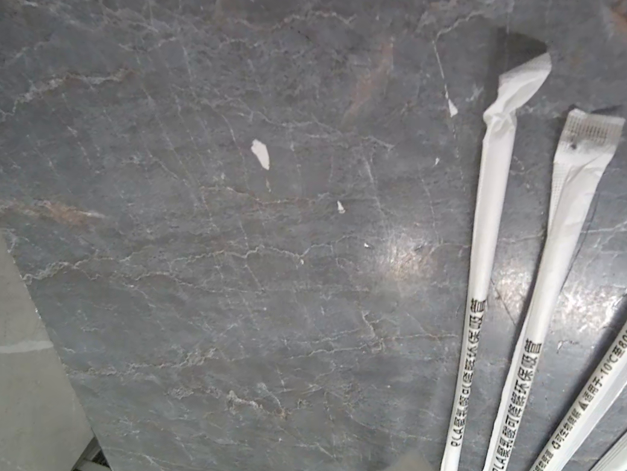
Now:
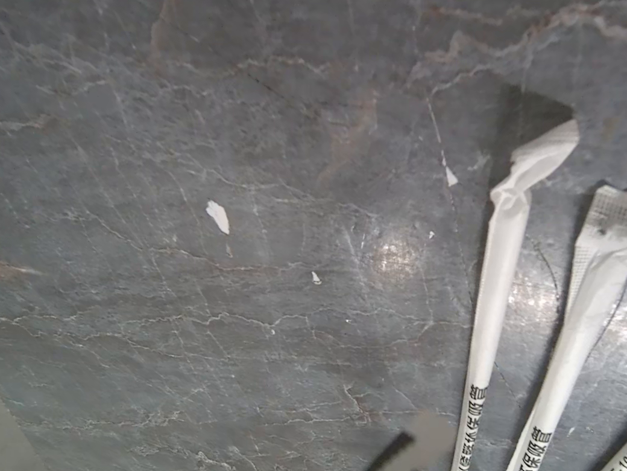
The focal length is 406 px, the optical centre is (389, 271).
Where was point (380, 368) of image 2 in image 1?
[393, 292]
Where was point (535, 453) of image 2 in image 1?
[528, 365]
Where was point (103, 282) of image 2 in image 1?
[157, 222]
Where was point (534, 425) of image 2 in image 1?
[526, 337]
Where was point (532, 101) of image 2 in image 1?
[514, 40]
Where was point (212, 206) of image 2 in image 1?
[256, 144]
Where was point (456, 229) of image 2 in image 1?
[457, 155]
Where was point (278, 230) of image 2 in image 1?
[310, 163]
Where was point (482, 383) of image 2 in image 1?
[480, 296]
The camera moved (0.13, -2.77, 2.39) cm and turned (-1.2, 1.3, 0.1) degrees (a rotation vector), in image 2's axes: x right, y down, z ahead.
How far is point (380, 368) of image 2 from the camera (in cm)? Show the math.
In image 1: (393, 292)
Lens distortion: small, but non-square pixels can throw off triangulation
Depth by eye ≈ 14.5 cm
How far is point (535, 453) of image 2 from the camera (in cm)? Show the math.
In image 1: (528, 365)
Lens distortion: small, but non-square pixels can throw off triangulation
Depth by eye ≈ 14.4 cm
